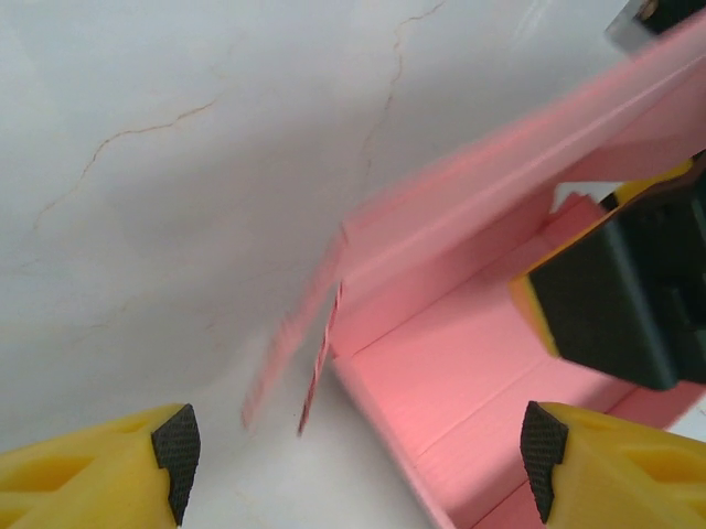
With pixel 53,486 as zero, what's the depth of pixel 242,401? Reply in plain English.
Relative to pixel 53,486, pixel 242,401 is further back by 0.139 metres.
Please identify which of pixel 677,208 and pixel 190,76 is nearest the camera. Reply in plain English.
Weighing pixel 677,208 against pixel 190,76 for camera distance, the nearer is pixel 677,208.
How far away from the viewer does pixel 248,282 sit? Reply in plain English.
Pixel 248,282 lies at roughly 0.233 metres from the camera.
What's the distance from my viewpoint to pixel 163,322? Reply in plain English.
The camera is separated from pixel 163,322 by 0.215 metres.
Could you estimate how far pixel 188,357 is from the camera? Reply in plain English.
The distance from the camera to pixel 188,357 is 0.211 metres.
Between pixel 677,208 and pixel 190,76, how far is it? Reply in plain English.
The 3D distance between pixel 190,76 and pixel 677,208 comes to 0.278 metres.
